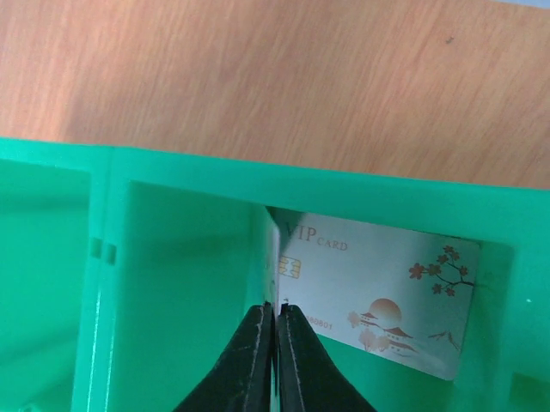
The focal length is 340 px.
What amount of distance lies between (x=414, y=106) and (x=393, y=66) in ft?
0.065

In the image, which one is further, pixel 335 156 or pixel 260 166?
pixel 335 156

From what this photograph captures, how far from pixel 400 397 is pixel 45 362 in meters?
0.207

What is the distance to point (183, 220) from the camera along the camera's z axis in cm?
12.5

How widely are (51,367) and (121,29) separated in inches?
8.91

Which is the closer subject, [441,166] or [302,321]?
[302,321]

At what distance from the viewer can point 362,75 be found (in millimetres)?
148

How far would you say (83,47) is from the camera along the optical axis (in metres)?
0.249

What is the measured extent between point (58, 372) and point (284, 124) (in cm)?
21.3

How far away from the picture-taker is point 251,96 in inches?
6.95

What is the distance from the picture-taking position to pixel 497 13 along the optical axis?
4.89 inches

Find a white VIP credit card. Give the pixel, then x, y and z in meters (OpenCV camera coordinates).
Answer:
(388, 297), at (0.047, 0.038, 0.137)

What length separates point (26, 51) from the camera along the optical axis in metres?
0.290

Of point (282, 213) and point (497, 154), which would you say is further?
point (282, 213)

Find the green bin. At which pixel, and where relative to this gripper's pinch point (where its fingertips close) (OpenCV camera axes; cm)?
[181, 283], offset (-3.5, -0.3, 3.4)

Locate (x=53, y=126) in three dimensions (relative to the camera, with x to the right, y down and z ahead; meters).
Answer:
(-0.176, -0.062, 0.268)

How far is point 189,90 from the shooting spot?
19.8 cm

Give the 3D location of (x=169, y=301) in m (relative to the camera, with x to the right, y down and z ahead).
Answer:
(-0.038, 0.037, 0.126)

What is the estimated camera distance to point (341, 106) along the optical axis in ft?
0.502
